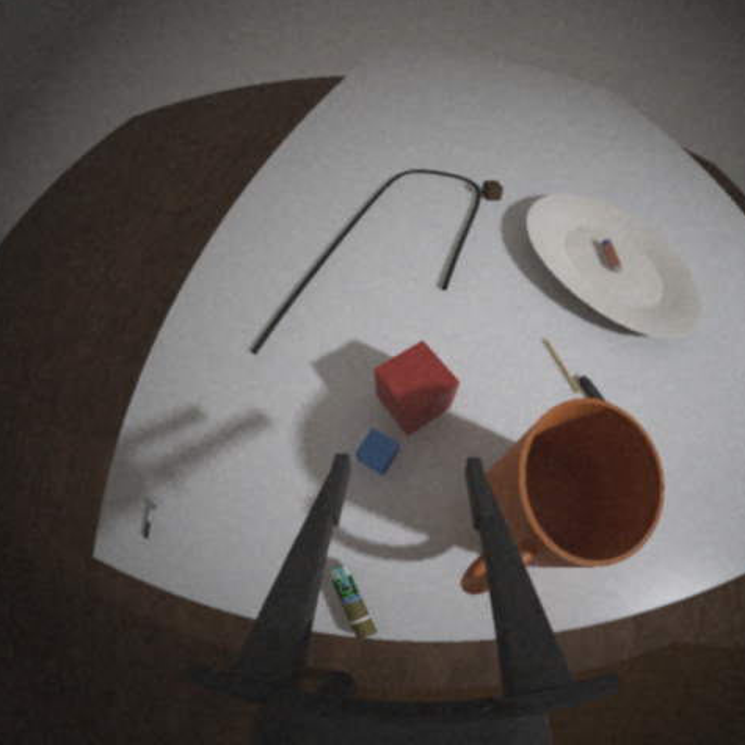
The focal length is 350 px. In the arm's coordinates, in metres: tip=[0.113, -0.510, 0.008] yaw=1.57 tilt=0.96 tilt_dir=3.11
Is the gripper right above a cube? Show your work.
Cube: pixel (414, 386)
Spot straight below the gripper: (402, 498)
Error right in the picture ≈ 0.005 m
Error up in the picture ≈ 0.067 m
Picture right, in the arm's axes = (cos(yaw), sin(yaw)) = (cos(1.57), sin(1.57)) = (0.001, 1.000)
Picture up, in the arm's axes = (-sin(yaw), cos(yaw)) = (-1.000, 0.001)
Move = error right × picture right + error up × picture up = 0.005 × (0.001, 1.000) + 0.067 × (-1.000, 0.001) = (-0.067, 0.005) m
Target = tip + move = (0.113, -0.510) + (-0.067, 0.005) = (0.046, -0.505) m
Distance to move = √((-0.067)² + 0.005²) = 0.067 m
Lined up (within 0.02 m)? 0.067 ≥ 0.02, so no
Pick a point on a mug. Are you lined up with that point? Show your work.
Mug: pixel (576, 490)
Spot straight below the gripper: (402, 498)
Error right in the picture ≈ 0.132 m
Error up in the picture ≈ 0.002 m
Picture right, in the arm's axes = (cos(yaw), sin(yaw)) = (cos(1.57), sin(1.57)) = (0.001, 1.000)
Picture up, in the arm's axes = (-sin(yaw), cos(yaw)) = (-1.000, 0.001)
Move = error right × picture right + error up × picture up = 0.132 × (0.001, 1.000) + 0.002 × (-1.000, 0.001) = (-0.002, 0.132) m
Target = tip + move = (0.113, -0.510) + (-0.002, 0.132) = (0.111, -0.378) m
Distance to move = √((-0.002)² + 0.132²) = 0.132 m
Lined up (within 0.02 m)? 0.132 ≥ 0.02, so no
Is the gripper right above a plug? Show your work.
Plug: pixel (590, 388)
Spot straight below the gripper: (402, 498)
Error right in the picture ≈ 0.161 m
Error up in the picture ≈ 0.090 m
Picture right, in the arm's axes = (cos(yaw), sin(yaw)) = (cos(1.57), sin(1.57)) = (0.001, 1.000)
Picture up, in the arm's axes = (-sin(yaw), cos(yaw)) = (-1.000, 0.001)
Move = error right × picture right + error up × picture up = 0.161 × (0.001, 1.000) + 0.090 × (-1.000, 0.001) = (-0.090, 0.161) m
Target = tip + move = (0.113, -0.510) + (-0.090, 0.161) = (0.023, -0.349) m
Distance to move = √((-0.090)² + 0.161²) = 0.184 m
Lined up (within 0.02 m)? 0.184 ≥ 0.02, so no
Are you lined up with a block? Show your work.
Block: pixel (377, 450)
Spot straight below the gripper: (402, 498)
Error right in the picture ≈ -0.018 m
Error up in the picture ≈ 0.028 m
Picture right, in the arm's axes = (cos(yaw), sin(yaw)) = (cos(1.57), sin(1.57)) = (0.001, 1.000)
Picture up, in the arm's axes = (-sin(yaw), cos(yaw)) = (-1.000, 0.001)
Move = error right × picture right + error up × picture up = -0.018 × (0.001, 1.000) + 0.028 × (-1.000, 0.001) = (-0.028, -0.018) m
Target = tip + move = (0.113, -0.510) + (-0.028, -0.018) = (0.085, -0.528) m
Distance to move = √((-0.028)² + (-0.018)²) = 0.033 m
Lined up (within 0.02 m)? 0.033 ≥ 0.02, so no
